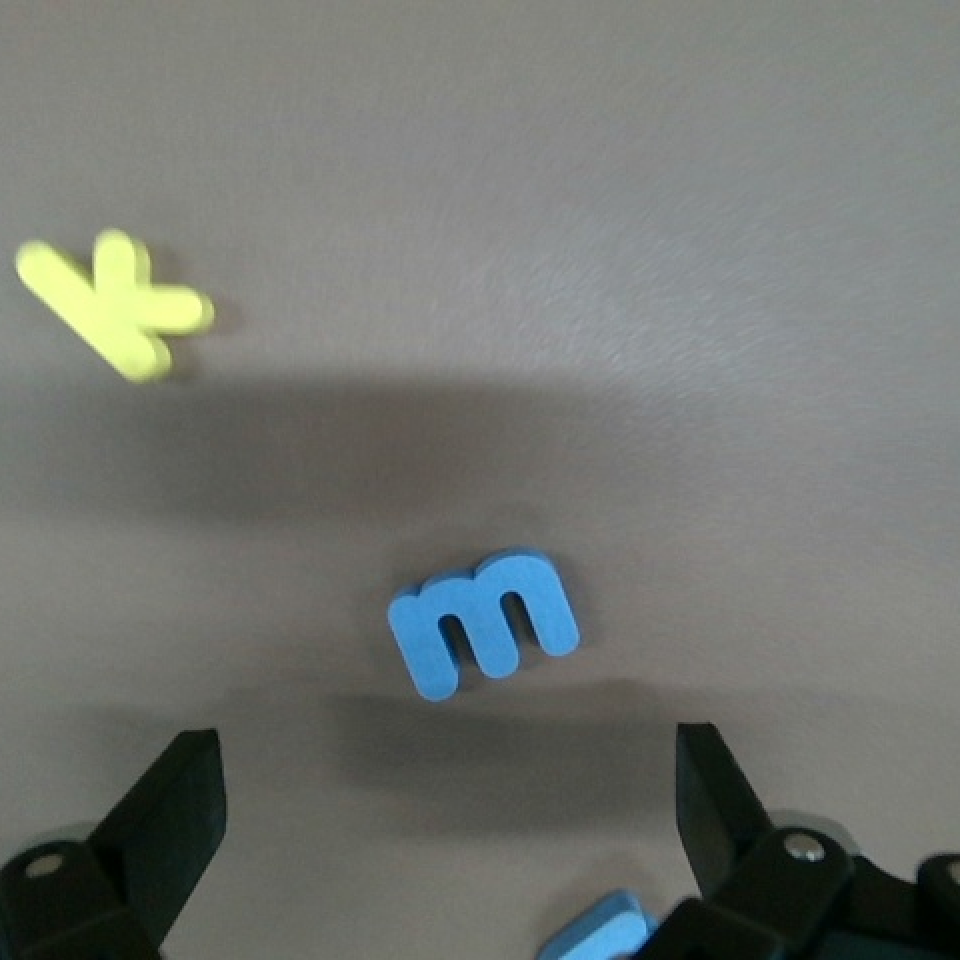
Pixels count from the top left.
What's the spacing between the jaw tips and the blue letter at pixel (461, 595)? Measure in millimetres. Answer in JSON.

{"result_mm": 38}

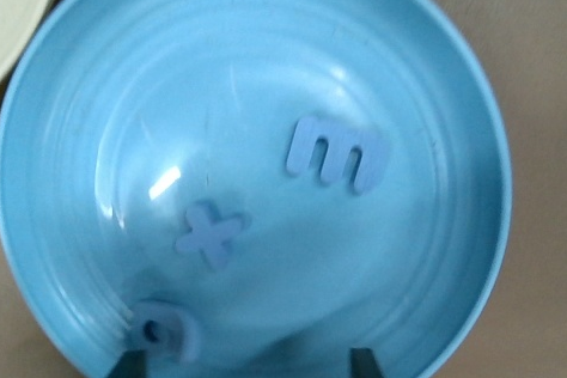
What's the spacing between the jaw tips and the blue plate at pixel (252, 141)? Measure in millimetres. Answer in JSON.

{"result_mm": 88}

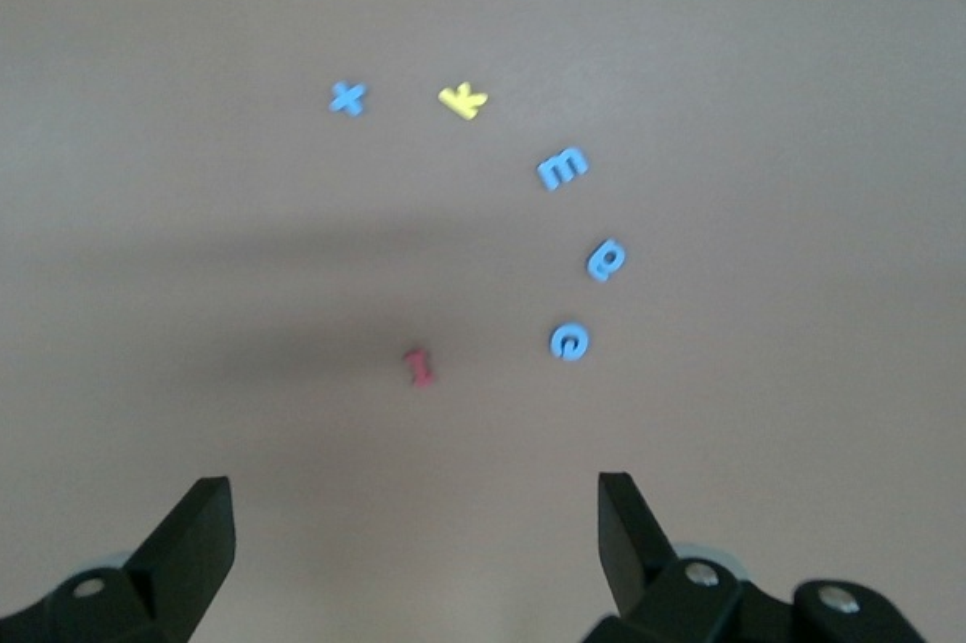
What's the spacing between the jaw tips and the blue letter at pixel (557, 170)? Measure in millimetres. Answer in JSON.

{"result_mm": 394}

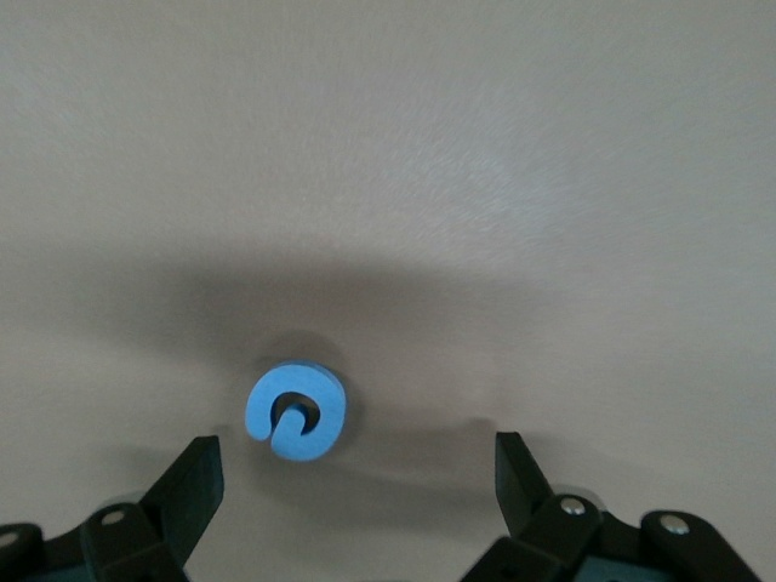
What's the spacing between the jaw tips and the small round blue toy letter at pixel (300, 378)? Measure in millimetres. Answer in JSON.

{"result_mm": 42}

